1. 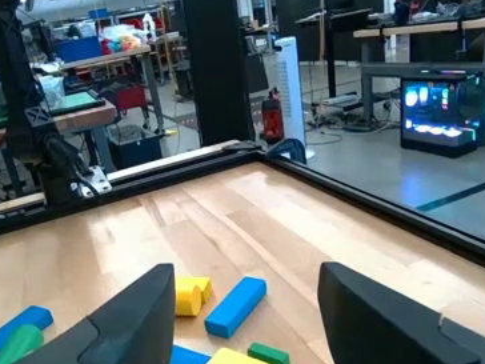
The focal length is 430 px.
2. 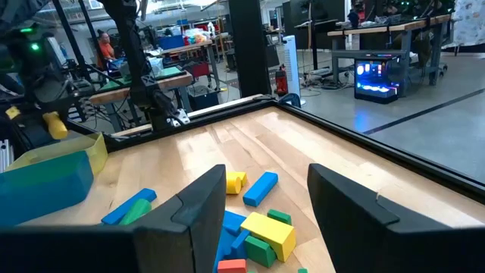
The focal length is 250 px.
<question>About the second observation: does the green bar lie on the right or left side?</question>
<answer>Left</answer>
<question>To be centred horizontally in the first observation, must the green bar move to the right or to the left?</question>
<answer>Right</answer>
